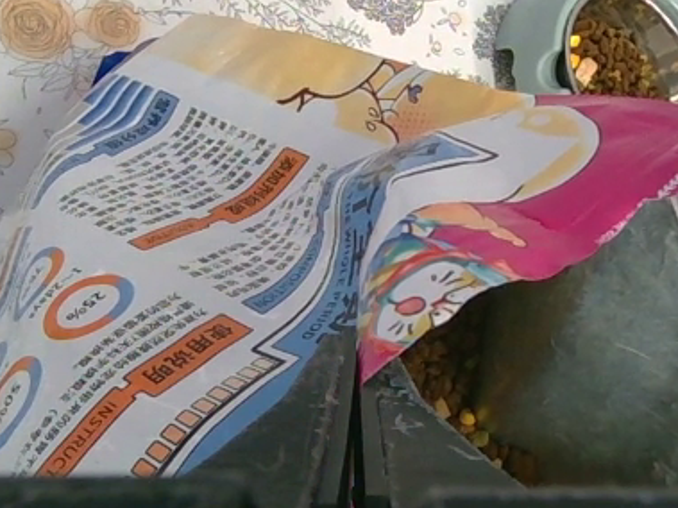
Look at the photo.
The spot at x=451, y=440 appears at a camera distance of 92 millimeters.
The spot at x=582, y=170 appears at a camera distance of 166 millimeters.
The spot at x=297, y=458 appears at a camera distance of 86 millimeters.
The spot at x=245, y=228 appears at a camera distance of 201 millimeters.
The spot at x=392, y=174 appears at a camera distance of 173 millimeters.
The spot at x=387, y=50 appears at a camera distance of 490 millimeters.
